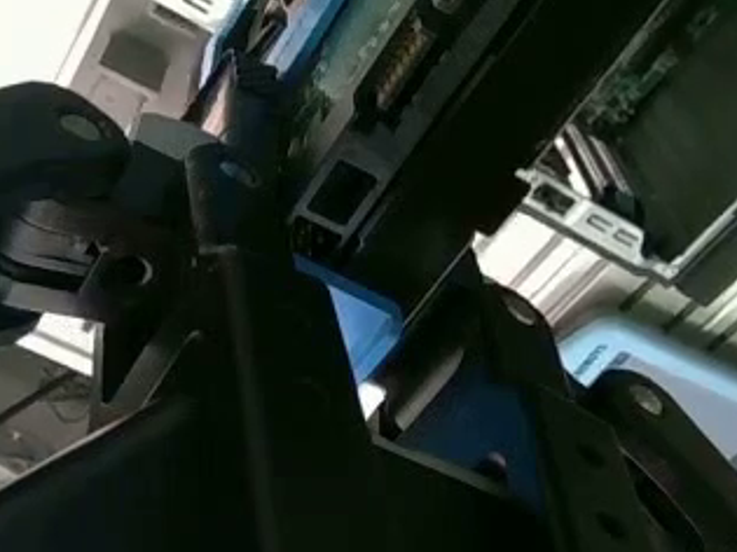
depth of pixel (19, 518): 7cm
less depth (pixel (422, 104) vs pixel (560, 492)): Pixel (560, 492)
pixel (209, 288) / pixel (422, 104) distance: 4cm
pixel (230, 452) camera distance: 8cm
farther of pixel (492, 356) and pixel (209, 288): Pixel (492, 356)
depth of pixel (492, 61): 12cm
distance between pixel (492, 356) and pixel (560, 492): 3cm
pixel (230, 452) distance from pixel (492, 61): 6cm
